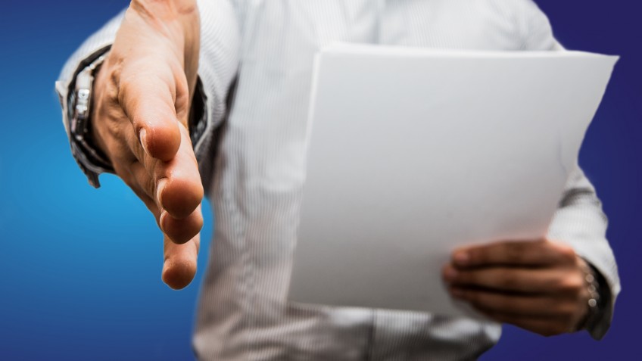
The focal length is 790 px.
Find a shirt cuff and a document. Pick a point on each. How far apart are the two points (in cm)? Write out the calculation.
Shirt cuff: pixel (88, 147), depth ≈ 50.4 cm
Document: pixel (431, 165), depth ≈ 55.3 cm
Offset in the image plane ≈ 22.7 cm
Depth offset = 55.3 − 50.4 = 4.9 cm
Straight-line distance = √(offset in the image plane² + depth offset²) = √(22.7² + 4.9²) = 23.2 cm
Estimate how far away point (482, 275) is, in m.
0.608
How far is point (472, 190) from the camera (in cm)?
56.5
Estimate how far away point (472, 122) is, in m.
0.541
